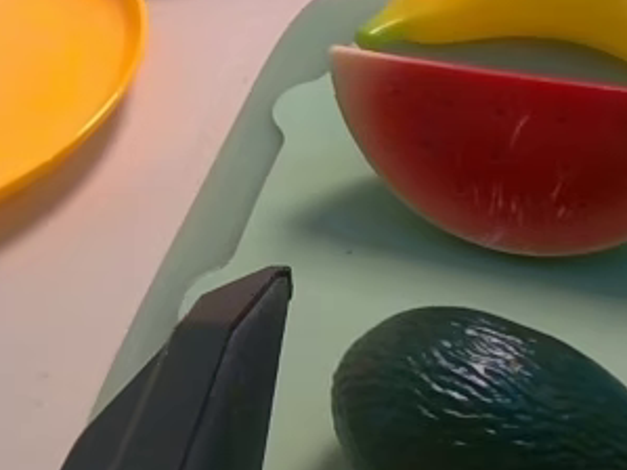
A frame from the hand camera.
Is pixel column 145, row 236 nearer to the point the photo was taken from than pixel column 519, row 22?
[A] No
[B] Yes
[B] Yes
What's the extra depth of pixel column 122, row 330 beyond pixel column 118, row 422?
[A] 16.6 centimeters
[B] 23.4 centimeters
[A] 16.6 centimeters
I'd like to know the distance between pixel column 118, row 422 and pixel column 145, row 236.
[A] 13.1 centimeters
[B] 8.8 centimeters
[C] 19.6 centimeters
[C] 19.6 centimeters
